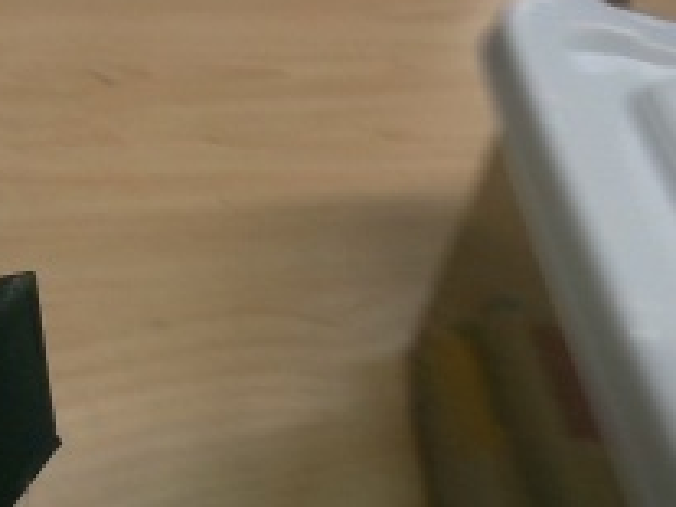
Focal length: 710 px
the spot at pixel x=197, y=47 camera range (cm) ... 37.4
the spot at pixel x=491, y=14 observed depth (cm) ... 48.3
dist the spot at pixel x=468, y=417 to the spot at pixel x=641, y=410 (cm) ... 11.7
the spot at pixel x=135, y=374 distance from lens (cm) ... 23.9
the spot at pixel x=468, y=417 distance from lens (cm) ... 22.0
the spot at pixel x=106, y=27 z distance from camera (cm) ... 36.5
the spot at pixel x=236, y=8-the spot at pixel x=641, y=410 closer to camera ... spot at pixel x=641, y=410
